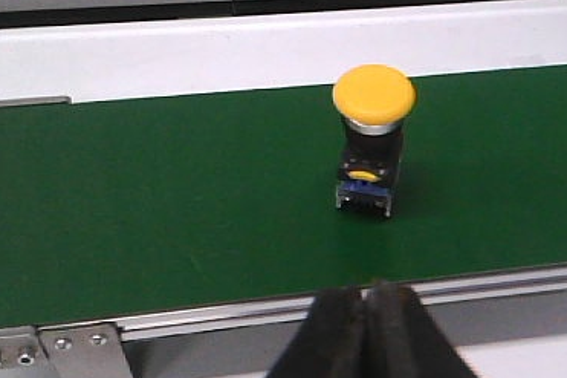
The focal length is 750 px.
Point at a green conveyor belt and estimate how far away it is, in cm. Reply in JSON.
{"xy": [98, 210], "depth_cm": 38.5}
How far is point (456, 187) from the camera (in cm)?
40.4
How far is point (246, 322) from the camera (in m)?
0.36
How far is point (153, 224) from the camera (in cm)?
38.0
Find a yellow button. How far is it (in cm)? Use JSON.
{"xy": [373, 92], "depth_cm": 33.5}
